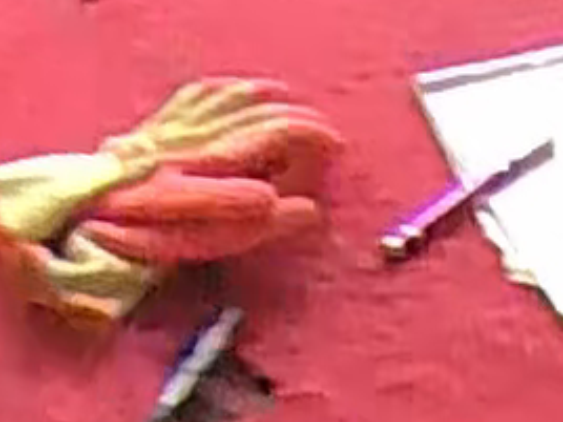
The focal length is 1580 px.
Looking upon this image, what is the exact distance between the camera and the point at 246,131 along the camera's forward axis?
1.066 meters

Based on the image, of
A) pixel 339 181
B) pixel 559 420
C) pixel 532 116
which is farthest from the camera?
pixel 532 116

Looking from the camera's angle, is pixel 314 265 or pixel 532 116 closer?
pixel 314 265

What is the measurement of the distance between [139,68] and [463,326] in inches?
14.99

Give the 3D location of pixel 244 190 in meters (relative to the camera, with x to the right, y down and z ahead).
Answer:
(-0.024, -0.014, 1.027)

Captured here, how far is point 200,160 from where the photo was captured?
3.456 ft

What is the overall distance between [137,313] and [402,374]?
0.168 meters

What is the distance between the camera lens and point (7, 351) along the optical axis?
0.972 m

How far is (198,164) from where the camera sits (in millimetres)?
1051

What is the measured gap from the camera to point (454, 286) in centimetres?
101.9

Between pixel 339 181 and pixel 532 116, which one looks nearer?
pixel 339 181

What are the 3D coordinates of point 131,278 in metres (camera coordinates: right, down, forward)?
(-0.093, 0.042, 0.989)

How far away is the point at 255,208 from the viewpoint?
3.338 ft

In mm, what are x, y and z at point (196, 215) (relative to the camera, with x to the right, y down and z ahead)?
(-53, 3, 1001)

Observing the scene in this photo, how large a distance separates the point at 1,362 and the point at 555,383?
13.26 inches

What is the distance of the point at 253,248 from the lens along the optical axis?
100.5 cm

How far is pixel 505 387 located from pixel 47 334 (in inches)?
11.10

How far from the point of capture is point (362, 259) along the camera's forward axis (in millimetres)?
1022

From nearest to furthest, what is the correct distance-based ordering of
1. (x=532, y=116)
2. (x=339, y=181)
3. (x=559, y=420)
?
(x=559, y=420), (x=339, y=181), (x=532, y=116)

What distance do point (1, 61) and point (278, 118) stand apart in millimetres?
344

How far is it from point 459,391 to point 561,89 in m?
0.293

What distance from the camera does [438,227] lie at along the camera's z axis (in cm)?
103.9

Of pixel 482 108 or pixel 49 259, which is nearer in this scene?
pixel 49 259
